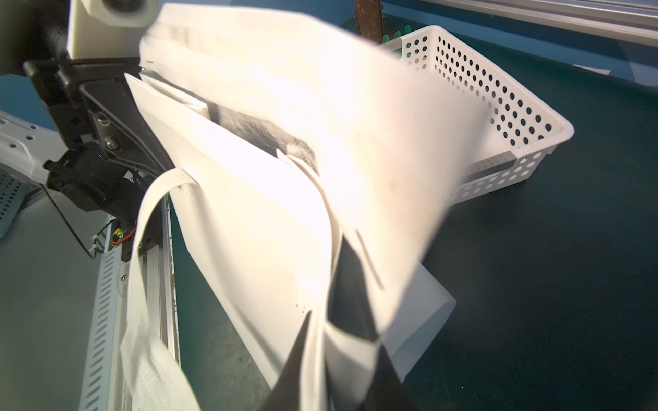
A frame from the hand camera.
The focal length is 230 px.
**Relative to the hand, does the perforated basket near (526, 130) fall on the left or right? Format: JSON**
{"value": "right"}

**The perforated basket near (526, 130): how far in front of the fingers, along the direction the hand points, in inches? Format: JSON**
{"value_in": 9.0}

